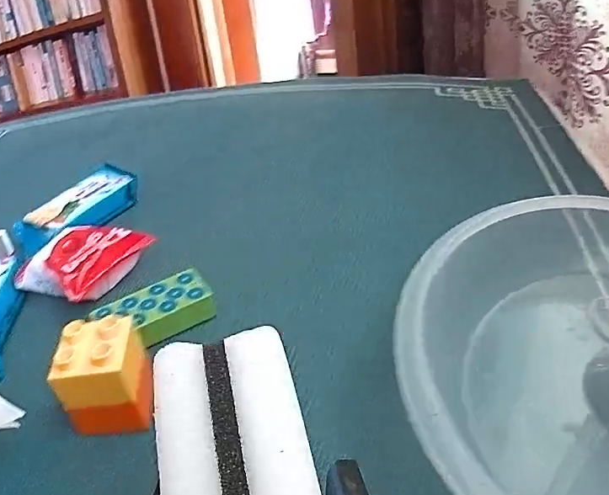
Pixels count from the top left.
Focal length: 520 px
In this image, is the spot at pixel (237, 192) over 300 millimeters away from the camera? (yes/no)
yes
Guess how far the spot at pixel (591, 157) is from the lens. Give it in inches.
15.1 inches
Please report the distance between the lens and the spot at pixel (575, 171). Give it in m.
0.362 meters
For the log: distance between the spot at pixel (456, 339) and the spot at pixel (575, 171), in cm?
23.1 centimeters
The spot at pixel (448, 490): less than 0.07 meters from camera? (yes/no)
no
